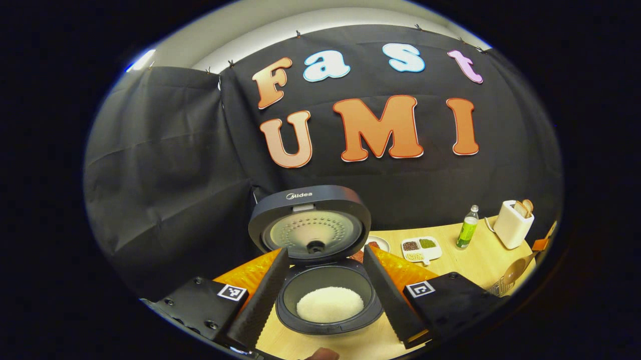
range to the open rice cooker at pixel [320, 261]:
35.0 centimetres
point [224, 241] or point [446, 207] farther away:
point [224, 241]
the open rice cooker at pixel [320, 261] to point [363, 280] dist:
11.9 centimetres
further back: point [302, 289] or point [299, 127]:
point [299, 127]
